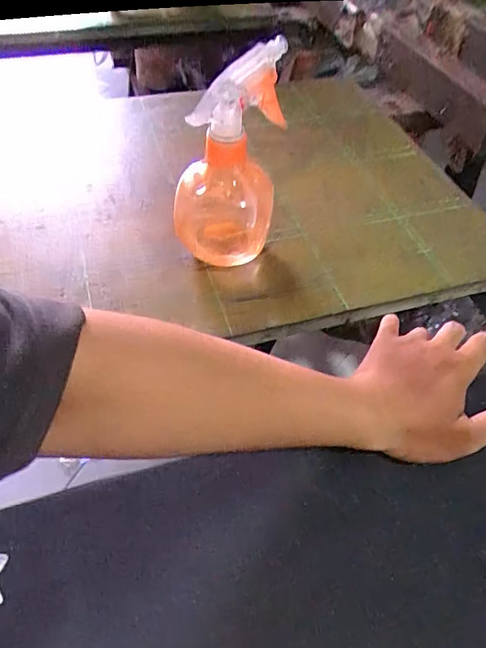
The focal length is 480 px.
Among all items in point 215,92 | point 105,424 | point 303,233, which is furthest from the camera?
point 303,233

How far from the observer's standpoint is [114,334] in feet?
0.70

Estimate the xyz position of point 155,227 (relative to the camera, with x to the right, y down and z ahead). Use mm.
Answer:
(-83, -91, 453)

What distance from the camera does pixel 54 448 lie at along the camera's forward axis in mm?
223

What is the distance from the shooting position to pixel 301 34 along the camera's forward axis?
0.75 metres

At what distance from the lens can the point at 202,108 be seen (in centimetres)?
35.0

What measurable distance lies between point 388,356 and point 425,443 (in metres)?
0.06

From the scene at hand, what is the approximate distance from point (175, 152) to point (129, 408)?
0.41 meters

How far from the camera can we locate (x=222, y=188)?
1.292 ft

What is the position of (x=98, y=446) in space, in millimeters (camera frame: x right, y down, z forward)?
(-68, 58, 226)

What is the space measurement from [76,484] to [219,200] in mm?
246

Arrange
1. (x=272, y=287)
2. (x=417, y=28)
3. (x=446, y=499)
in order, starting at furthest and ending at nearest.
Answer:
(x=417, y=28) > (x=272, y=287) > (x=446, y=499)

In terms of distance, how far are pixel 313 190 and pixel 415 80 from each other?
294 millimetres

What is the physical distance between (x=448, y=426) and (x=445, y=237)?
233 millimetres

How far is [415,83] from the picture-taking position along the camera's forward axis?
0.63 meters

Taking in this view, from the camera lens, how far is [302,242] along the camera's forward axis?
0.45 m

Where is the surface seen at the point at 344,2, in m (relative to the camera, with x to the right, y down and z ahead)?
(0.146, -0.462, 0.690)

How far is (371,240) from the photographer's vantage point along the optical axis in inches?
17.43

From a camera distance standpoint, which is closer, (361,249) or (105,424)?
(105,424)

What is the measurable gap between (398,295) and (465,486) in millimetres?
171

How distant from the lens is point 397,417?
290 millimetres

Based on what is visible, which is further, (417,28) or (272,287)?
(417,28)

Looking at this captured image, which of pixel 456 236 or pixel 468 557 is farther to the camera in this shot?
pixel 456 236
